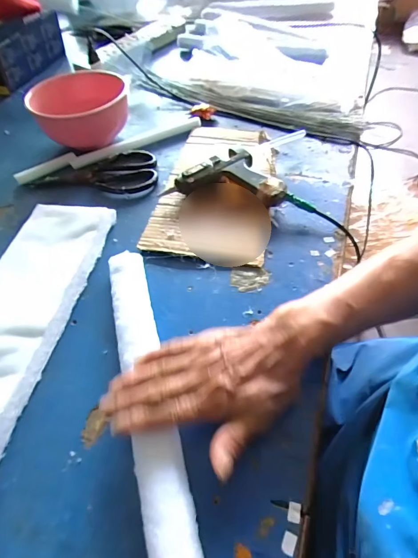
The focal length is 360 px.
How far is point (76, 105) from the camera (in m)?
0.528
